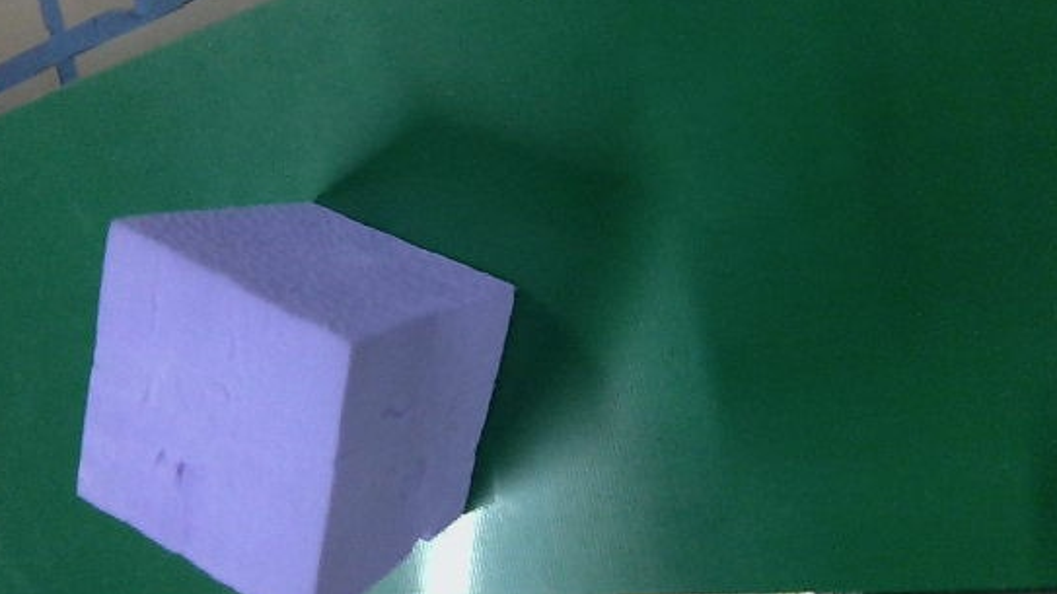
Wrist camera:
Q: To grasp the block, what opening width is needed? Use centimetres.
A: 8.1 cm
